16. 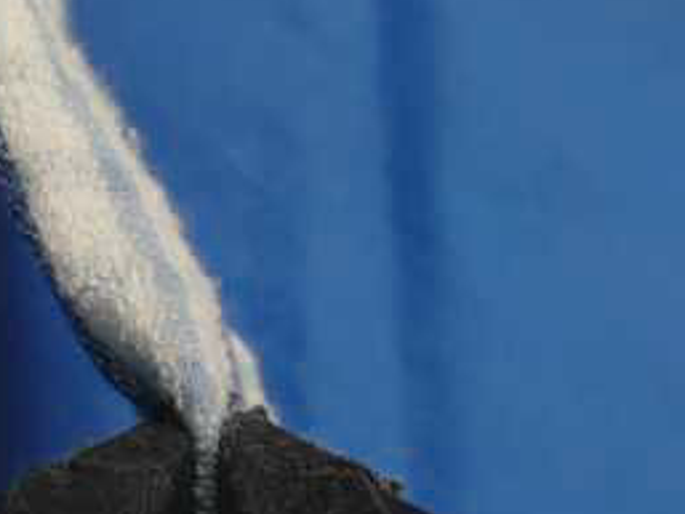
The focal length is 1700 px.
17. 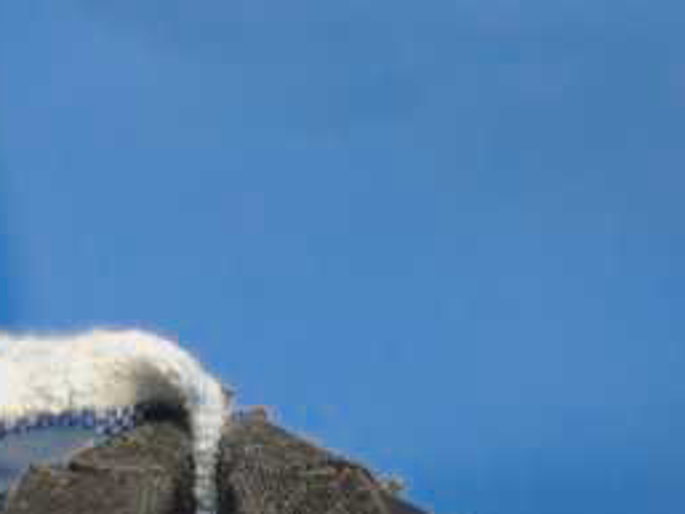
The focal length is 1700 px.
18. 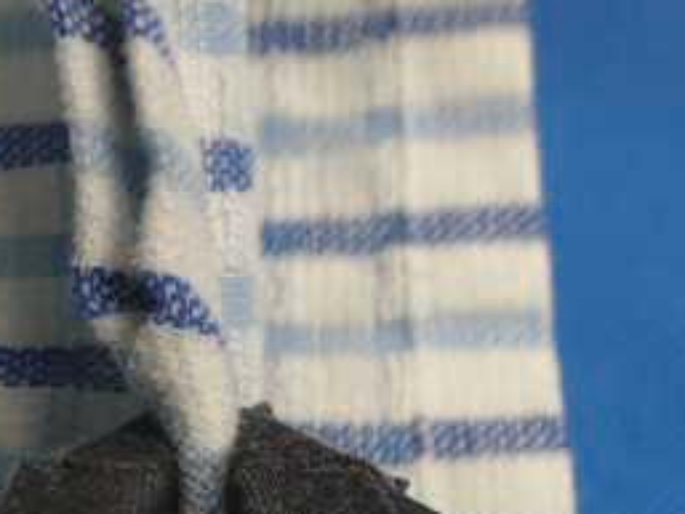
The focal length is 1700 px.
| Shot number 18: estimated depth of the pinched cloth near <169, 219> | 15.2 centimetres |
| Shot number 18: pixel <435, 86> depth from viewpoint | 18.1 centimetres |
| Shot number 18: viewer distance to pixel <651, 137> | 19.5 centimetres |
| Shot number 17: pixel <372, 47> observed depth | 35.2 centimetres |
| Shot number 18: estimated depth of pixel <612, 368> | 18.1 centimetres |
